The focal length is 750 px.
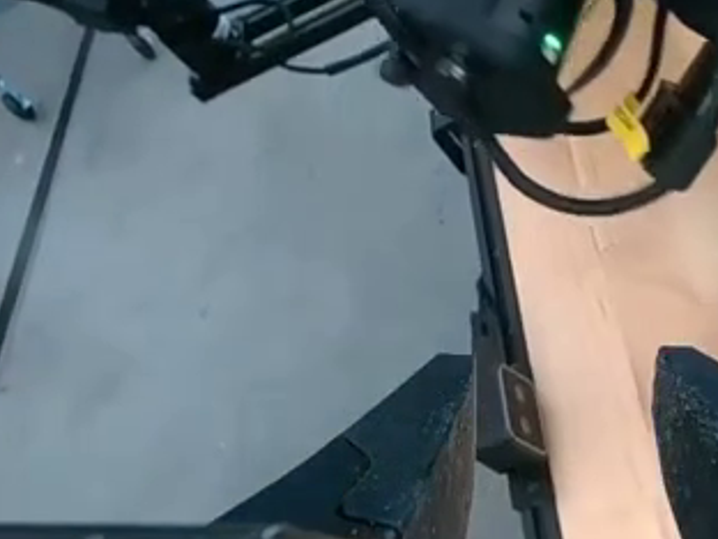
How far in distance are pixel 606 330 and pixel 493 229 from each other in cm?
11.3

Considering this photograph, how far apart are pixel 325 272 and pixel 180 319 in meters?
0.432

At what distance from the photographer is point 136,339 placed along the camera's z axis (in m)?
2.058

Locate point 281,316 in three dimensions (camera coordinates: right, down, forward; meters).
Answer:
(-0.169, 0.108, 1.816)

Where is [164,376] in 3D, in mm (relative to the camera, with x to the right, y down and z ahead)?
(-452, 255, 1930)

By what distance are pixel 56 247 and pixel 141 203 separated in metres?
0.332

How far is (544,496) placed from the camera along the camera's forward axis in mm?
384

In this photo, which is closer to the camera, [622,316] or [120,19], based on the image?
[622,316]

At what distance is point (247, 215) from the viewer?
81.50 inches

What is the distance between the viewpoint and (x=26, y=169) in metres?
2.847

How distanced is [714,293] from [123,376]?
1820mm

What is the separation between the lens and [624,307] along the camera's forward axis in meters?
0.408

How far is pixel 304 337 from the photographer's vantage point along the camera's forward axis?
68.62 inches

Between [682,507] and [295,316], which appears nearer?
[682,507]

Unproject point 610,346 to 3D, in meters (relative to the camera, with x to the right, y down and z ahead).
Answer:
(0.141, 0.043, 0.402)

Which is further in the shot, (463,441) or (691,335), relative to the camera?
(691,335)

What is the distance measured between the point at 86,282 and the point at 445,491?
7.706 ft

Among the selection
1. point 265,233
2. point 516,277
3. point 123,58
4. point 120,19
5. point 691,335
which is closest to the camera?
point 691,335

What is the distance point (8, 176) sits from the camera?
114.11 inches

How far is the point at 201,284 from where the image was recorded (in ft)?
6.656

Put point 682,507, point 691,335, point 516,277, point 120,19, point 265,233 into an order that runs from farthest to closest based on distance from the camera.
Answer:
point 265,233, point 120,19, point 516,277, point 691,335, point 682,507

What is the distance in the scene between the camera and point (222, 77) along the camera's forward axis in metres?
0.740

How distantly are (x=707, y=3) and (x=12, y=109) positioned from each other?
3.175 metres
